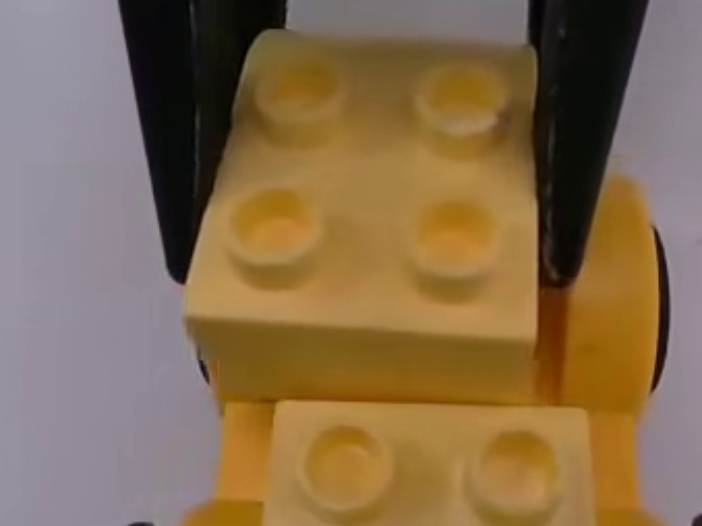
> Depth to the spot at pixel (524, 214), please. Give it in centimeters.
The camera is 7.9 cm from the spot at pixel (524, 214).
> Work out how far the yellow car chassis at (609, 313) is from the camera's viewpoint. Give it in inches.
I'd estimate 3.8 in.
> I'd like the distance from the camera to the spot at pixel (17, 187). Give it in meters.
Maybe 0.144 m.
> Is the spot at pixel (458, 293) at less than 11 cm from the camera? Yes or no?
yes
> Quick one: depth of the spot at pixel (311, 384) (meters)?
I'd estimate 0.084 m.
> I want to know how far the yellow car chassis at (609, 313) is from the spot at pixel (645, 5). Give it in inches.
My estimate is 1.6 in.
